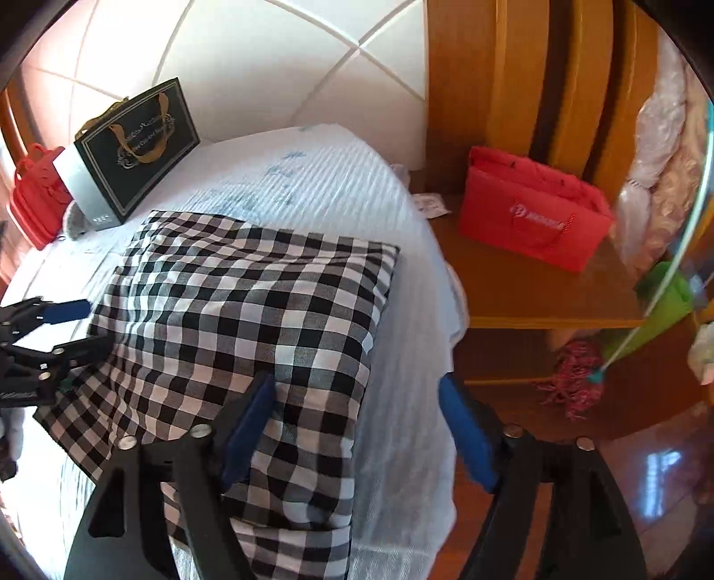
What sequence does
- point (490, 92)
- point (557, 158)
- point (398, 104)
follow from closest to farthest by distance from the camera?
1. point (490, 92)
2. point (557, 158)
3. point (398, 104)

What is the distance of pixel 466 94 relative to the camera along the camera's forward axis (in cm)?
36.0

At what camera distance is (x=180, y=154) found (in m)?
0.42

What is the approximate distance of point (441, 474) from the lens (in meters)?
0.12

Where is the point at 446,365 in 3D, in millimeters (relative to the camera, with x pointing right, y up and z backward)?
(55, -39, -158)

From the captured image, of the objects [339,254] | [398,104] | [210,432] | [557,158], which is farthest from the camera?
[398,104]

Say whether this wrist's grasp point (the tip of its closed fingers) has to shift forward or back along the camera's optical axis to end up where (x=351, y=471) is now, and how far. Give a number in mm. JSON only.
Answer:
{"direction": "back", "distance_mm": 34}

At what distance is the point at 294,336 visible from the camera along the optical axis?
119 millimetres

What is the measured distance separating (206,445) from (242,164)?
39.2cm

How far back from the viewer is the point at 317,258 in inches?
6.15

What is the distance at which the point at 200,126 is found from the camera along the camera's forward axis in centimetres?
54.3

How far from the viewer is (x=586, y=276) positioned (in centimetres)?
40.6

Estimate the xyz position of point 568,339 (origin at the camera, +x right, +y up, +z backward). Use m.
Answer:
(0.762, -0.137, -0.757)

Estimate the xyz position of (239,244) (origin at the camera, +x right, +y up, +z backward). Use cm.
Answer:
(-7.5, 3.7, -16.7)

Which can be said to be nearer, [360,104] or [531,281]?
[531,281]

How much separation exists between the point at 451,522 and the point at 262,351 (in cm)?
13.5

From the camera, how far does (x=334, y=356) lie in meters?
0.12

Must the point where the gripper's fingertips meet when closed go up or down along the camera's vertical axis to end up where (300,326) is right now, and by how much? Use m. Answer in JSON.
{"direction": "up", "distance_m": 0.025}

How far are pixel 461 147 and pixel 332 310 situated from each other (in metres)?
0.49

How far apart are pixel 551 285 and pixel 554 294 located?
1.8 centimetres

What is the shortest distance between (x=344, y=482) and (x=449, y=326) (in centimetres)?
12.4

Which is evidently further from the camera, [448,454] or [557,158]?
[557,158]

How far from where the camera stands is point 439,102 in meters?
0.39

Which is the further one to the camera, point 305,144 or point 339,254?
point 305,144

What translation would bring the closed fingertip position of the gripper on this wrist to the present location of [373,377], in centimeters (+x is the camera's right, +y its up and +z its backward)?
(1.0, -0.9, -2.8)

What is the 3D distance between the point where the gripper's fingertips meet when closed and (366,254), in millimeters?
73

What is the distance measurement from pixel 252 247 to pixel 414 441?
15.1 cm
